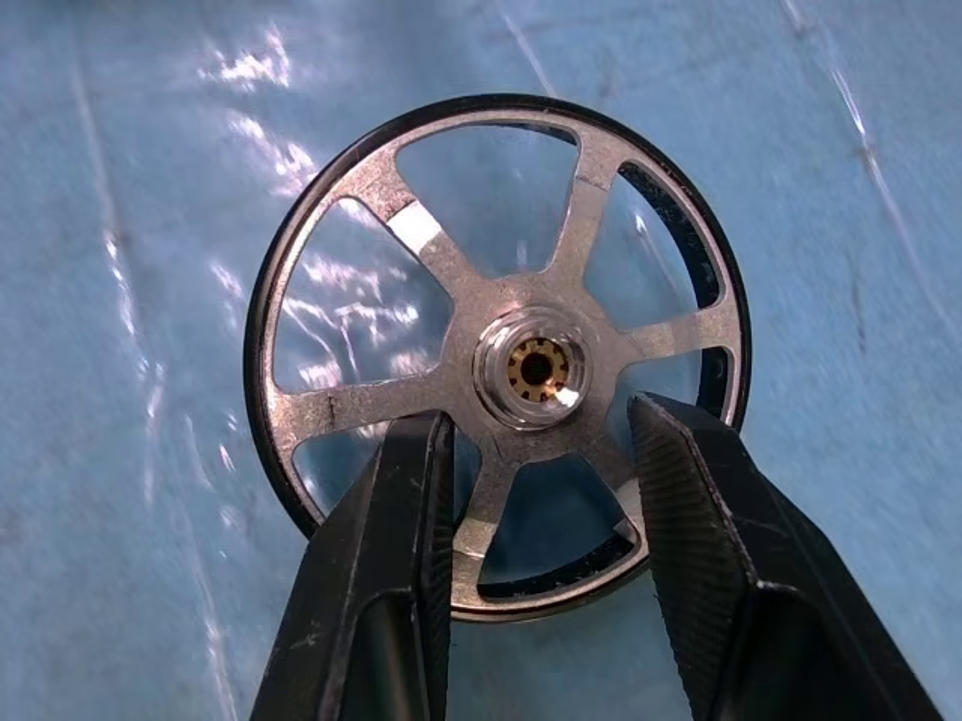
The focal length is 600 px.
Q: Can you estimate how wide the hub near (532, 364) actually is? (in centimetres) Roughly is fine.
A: 2 centimetres
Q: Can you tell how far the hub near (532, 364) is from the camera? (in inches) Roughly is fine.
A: 4 inches
